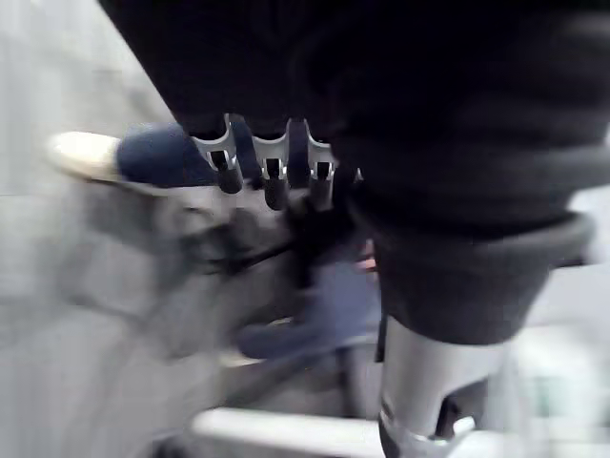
the point at column 464, row 337 camera range:
8.9 cm.
further back: the point at column 160, row 315 or the point at column 120, row 28:
The point at column 160, row 315.
depth at the point at column 406, row 172:
6.1 cm.
